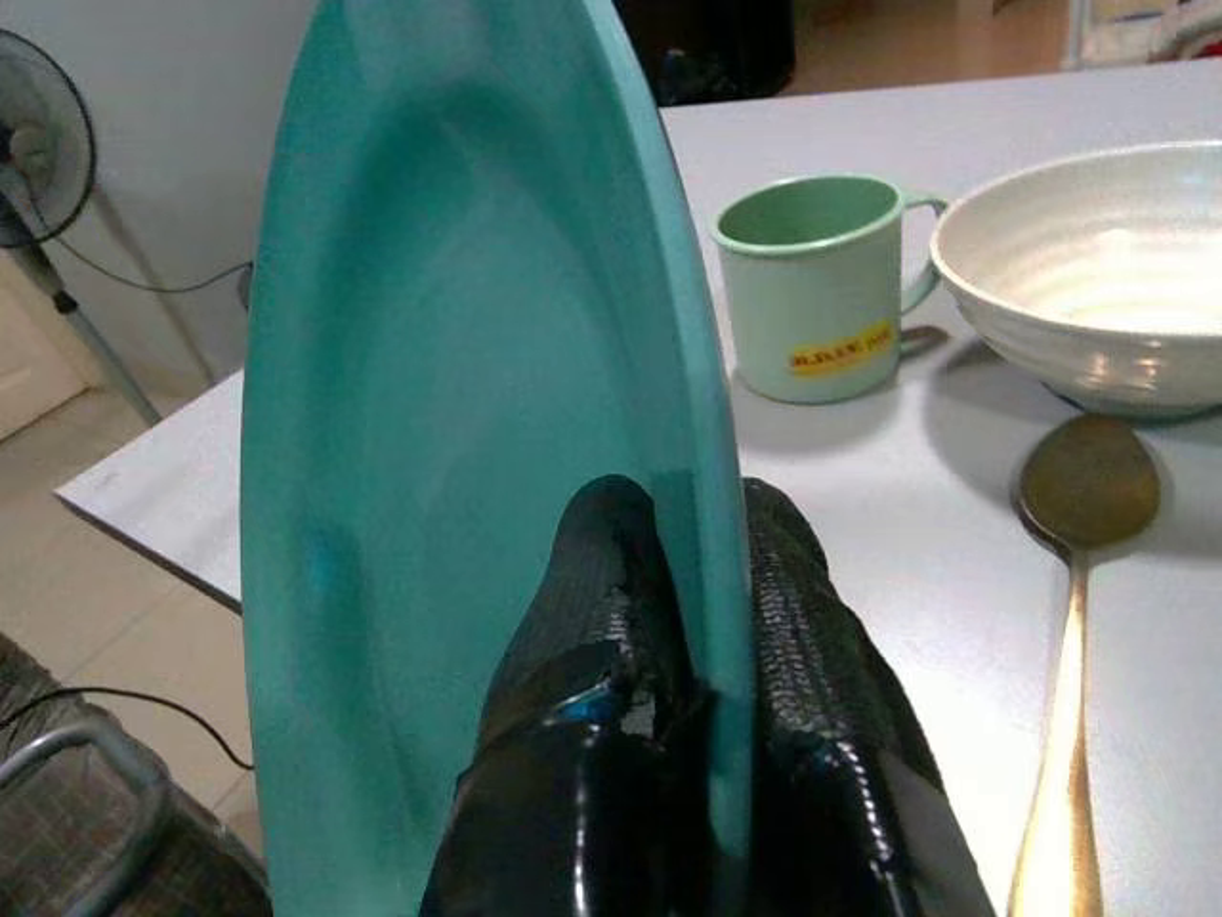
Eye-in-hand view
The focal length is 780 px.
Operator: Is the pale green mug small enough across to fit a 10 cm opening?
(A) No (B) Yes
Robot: B
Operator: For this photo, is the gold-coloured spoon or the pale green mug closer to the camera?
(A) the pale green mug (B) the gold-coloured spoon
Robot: B
